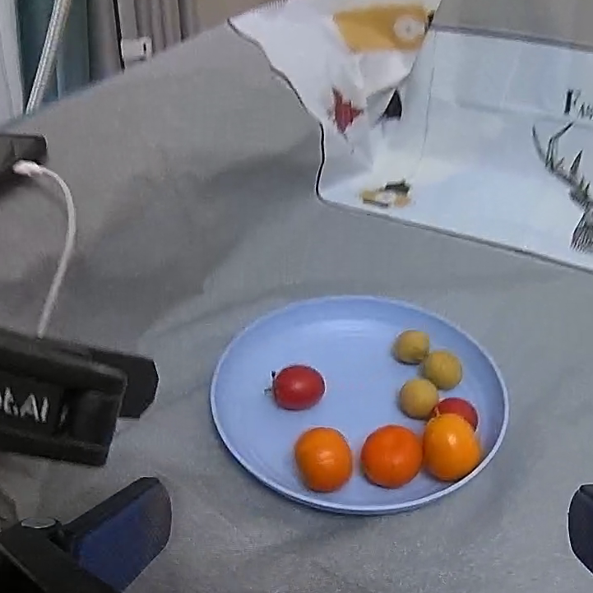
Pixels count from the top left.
For the orange at column 324, row 458, the stationary target, which direction must the small yellow fruit at column 442, row 365 be moved horizontally in the image?

left

To be placed on the orange at column 324, row 458, does the small yellow fruit at column 442, row 365 have to go down or up in the frame?

down

is the orange at column 324, row 458 too wide for a gripper opening of 1.8 inches?

no

